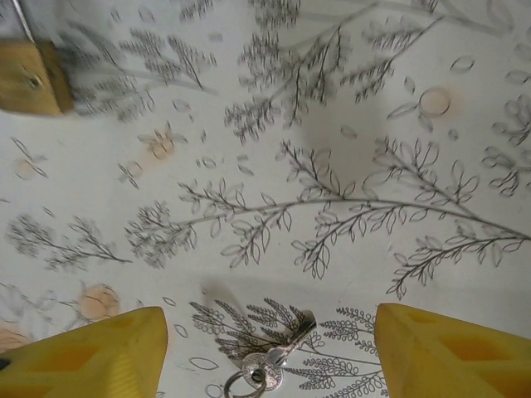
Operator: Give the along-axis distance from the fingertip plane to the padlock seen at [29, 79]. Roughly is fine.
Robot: 5 centimeters
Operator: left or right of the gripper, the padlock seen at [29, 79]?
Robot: left
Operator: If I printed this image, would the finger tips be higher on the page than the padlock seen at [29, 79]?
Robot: no
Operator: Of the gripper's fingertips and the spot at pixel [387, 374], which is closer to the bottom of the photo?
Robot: the spot at pixel [387, 374]
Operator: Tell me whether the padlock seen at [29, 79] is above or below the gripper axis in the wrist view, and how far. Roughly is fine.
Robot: 6 centimeters up
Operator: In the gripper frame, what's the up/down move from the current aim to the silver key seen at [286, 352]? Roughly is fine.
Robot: 3 centimeters down
